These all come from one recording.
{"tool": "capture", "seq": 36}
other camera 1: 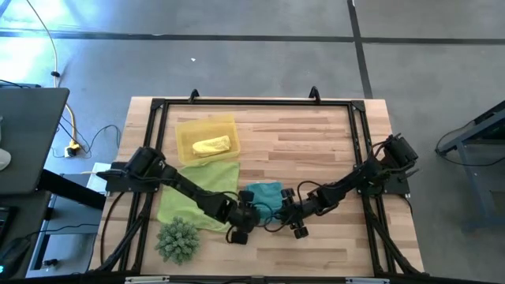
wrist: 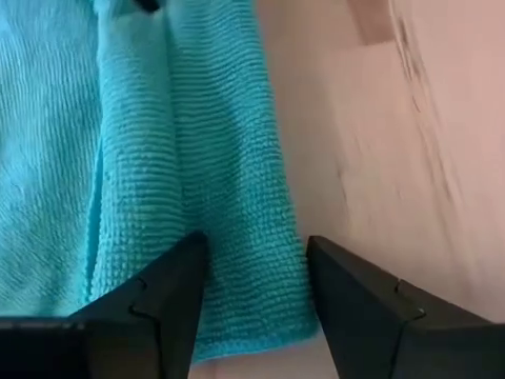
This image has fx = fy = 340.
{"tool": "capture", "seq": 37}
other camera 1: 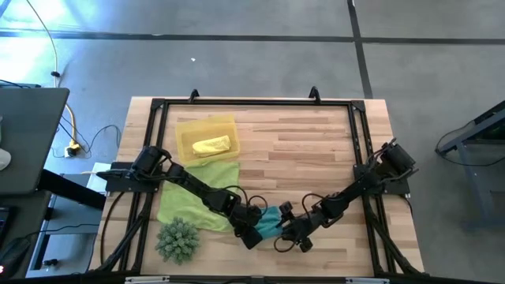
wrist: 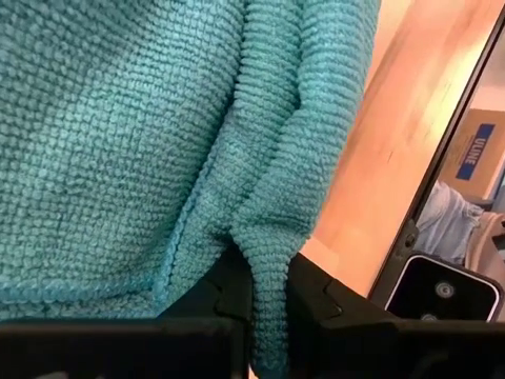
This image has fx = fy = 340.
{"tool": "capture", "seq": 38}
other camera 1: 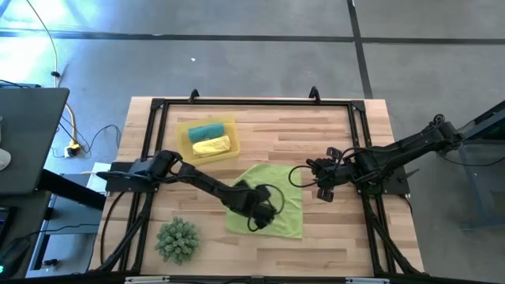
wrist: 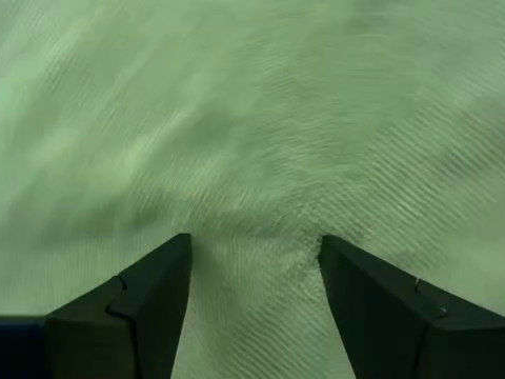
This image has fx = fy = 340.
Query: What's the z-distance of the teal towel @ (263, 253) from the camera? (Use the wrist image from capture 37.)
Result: The camera is 8 centimeters from the teal towel @ (263, 253).
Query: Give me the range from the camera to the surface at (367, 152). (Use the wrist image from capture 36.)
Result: 11 centimeters or so.
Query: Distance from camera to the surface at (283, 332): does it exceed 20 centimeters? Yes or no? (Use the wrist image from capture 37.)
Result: No.
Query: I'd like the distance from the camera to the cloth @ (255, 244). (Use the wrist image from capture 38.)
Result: Somewhere near 10 centimeters.
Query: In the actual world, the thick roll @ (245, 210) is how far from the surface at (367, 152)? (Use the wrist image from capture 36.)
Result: The distance is about 4 centimeters.
